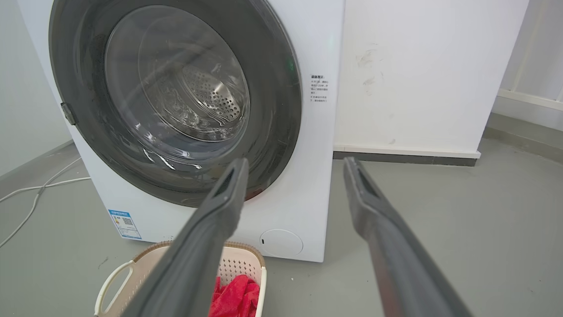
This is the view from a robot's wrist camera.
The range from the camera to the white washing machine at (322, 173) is 0.508 m.
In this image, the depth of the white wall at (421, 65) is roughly 0.895 m.
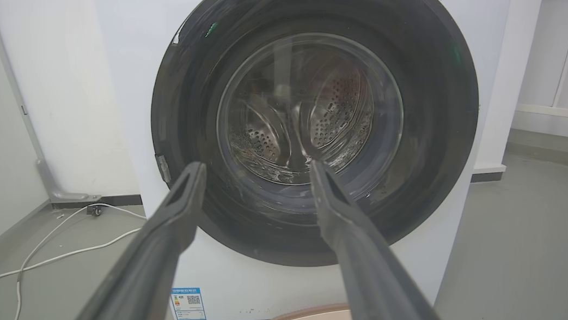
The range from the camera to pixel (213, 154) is 0.446 m.
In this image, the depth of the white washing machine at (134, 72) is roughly 0.386 m.
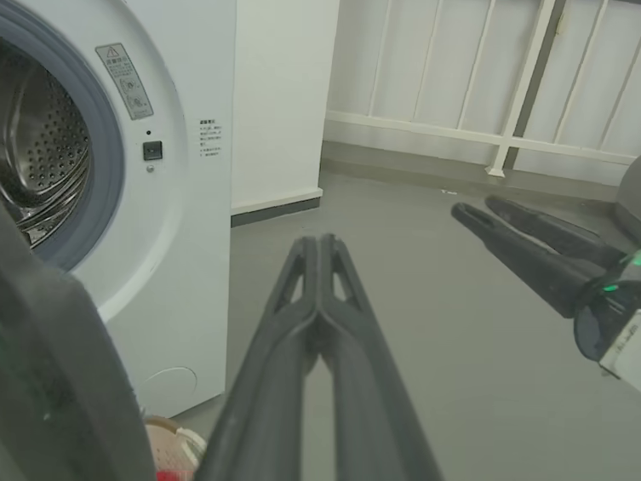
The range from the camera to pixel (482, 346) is 0.981 m.
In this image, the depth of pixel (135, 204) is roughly 0.512 m.
